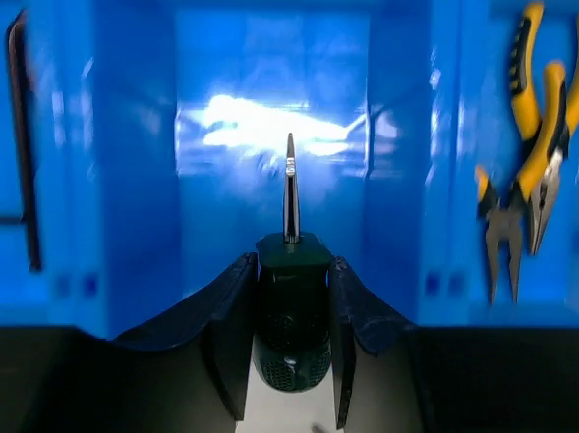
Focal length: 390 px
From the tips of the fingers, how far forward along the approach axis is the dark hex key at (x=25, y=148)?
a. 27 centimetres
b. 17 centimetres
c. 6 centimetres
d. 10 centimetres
d
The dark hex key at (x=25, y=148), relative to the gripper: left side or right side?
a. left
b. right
a
